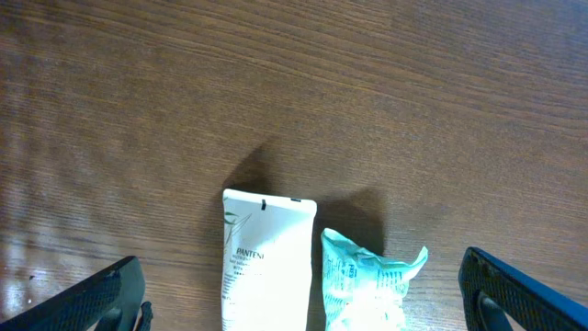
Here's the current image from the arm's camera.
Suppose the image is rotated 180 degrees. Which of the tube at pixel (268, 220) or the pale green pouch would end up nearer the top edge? The pale green pouch
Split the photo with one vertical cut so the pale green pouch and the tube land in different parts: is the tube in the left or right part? Left
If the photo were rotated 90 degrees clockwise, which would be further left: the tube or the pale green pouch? The pale green pouch
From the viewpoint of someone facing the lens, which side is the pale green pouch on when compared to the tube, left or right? Left
